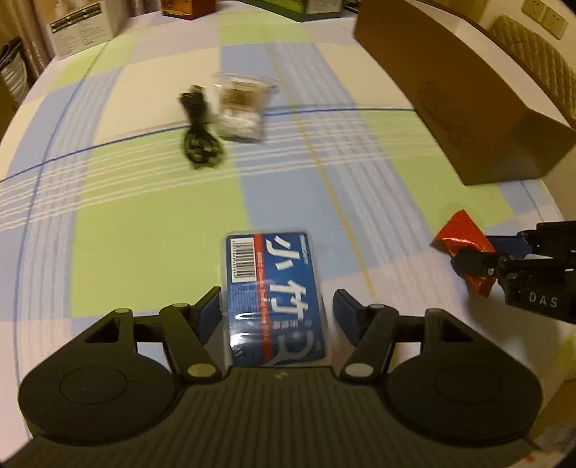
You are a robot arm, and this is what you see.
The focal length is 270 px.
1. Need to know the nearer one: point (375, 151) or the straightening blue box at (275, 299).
The straightening blue box at (275, 299)
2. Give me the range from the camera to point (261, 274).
0.142 m
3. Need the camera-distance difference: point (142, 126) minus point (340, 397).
0.183 m
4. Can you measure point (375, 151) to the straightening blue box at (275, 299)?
0.182 m
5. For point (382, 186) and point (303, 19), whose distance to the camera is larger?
Point (303, 19)
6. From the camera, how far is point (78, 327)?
0.142 m
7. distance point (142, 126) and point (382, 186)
0.241 m
